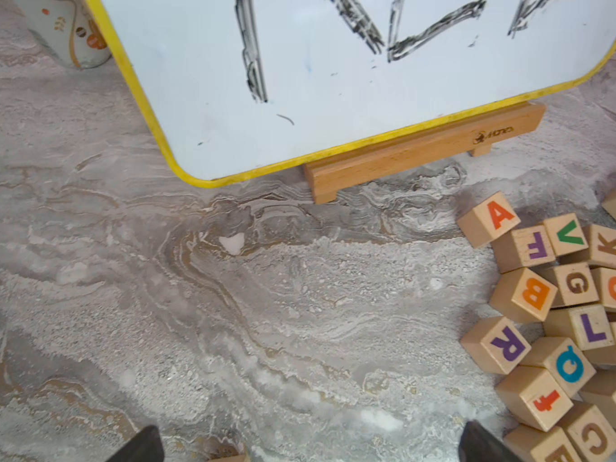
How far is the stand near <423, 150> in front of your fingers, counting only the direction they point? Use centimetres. 17.4 cm
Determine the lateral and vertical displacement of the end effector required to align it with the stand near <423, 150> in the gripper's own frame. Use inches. right: 3.2 in, up: 2.3 in
